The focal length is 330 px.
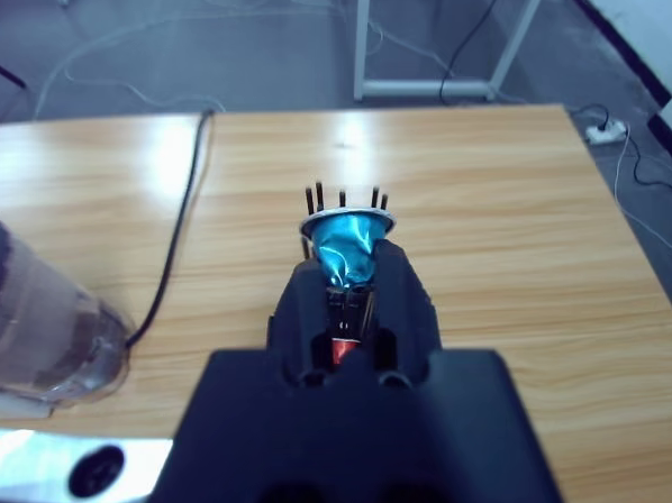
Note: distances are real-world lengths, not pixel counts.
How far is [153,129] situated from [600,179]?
2.191 feet

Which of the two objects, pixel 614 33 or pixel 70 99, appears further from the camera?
pixel 614 33

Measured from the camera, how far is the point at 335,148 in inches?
19.81

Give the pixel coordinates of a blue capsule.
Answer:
(346,239)

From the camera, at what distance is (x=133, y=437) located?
30.8cm

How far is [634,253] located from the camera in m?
0.41

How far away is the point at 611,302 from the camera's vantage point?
0.38 m

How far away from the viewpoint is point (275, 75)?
1.89 m

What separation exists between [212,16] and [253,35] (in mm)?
347

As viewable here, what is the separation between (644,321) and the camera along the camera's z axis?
36.5 centimetres

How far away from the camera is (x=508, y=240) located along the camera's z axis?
1.384 ft

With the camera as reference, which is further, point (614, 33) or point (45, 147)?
point (614, 33)

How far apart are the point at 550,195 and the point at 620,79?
7.514ft

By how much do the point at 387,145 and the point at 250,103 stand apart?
1.48 metres

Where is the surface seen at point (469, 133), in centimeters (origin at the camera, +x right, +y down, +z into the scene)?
(20.9, -18.5, 52.4)

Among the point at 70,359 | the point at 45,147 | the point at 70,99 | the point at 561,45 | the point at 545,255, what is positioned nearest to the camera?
the point at 70,359

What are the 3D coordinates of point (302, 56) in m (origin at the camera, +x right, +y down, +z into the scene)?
(-0.187, -1.113, 1.987)

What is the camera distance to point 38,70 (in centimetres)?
188.4
